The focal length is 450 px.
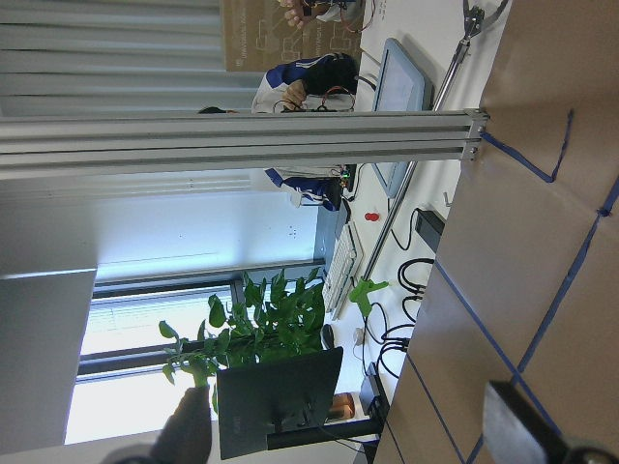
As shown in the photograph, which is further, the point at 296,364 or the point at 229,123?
the point at 296,364

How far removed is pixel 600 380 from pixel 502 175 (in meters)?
0.262

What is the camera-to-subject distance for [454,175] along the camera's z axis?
82.4cm

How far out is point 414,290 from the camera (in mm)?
911

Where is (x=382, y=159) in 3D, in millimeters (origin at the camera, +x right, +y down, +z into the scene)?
(93, -94, 589)

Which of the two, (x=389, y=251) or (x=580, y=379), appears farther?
(x=389, y=251)

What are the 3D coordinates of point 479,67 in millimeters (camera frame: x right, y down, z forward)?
(271, -267, 727)

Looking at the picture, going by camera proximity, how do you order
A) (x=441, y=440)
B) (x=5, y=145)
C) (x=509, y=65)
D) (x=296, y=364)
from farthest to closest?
(x=296, y=364)
(x=441, y=440)
(x=509, y=65)
(x=5, y=145)

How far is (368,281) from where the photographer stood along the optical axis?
1.082m

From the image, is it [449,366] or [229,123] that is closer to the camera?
[229,123]

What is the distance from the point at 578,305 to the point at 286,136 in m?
0.375

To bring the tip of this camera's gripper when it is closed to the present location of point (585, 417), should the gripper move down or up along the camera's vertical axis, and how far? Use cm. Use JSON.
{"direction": "down", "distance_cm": 14.2}

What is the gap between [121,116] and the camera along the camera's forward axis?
492mm

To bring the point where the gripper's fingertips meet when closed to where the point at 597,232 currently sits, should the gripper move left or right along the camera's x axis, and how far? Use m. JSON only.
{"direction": "right", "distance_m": 0.276}

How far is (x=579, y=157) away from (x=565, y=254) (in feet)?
0.350

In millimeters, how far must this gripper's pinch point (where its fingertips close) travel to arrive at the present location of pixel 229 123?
413

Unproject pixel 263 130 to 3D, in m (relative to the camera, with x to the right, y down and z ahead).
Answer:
(-0.056, -0.120, 0.528)

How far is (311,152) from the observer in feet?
1.825

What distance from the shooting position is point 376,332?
125.3 centimetres

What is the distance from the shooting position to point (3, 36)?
2831 millimetres

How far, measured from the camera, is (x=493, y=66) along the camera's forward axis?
0.578 metres

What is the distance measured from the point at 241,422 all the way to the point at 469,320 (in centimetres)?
73.9

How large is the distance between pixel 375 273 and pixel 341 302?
335 mm

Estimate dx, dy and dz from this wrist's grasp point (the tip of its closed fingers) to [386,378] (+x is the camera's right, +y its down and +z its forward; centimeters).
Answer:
(18.6, 33.0, 103.1)

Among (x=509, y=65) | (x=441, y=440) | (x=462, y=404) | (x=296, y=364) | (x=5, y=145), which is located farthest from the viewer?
(x=296, y=364)

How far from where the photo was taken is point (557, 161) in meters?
0.493

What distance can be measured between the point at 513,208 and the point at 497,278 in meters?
0.102
